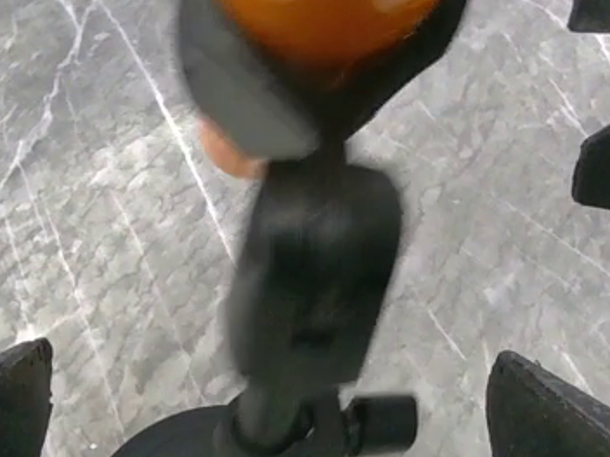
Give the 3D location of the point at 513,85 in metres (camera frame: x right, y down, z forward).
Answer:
(0.127, -0.086, 0.461)

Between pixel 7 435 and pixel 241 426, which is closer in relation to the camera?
pixel 7 435

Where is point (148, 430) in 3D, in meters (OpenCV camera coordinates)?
(-0.063, 0.081, 0.294)

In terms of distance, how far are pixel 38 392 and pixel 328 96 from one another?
3.18 inches

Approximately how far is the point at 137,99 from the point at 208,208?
0.264ft

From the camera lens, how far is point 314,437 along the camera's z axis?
0.546 ft

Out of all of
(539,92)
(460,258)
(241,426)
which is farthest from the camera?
(539,92)

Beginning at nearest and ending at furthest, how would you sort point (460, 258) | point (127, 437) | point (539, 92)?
1. point (127, 437)
2. point (460, 258)
3. point (539, 92)

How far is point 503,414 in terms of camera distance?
136 millimetres

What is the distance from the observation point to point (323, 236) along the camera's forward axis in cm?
11.3

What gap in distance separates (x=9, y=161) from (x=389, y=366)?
20.9 centimetres

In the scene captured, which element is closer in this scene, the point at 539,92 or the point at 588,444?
the point at 588,444

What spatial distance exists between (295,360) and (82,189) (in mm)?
263

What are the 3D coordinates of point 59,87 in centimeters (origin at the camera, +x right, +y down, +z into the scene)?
(-13.0, -7.5, 40.1)

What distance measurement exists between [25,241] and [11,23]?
0.148 metres

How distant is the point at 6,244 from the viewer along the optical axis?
34.1 cm

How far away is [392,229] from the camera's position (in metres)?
0.118

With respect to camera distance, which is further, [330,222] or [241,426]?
[241,426]

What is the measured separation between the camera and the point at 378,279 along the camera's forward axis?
0.394 feet

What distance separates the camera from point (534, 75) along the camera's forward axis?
0.470 m

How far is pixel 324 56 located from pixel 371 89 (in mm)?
11

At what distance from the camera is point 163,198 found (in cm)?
37.0

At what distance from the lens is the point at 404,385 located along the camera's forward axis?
1.093 feet
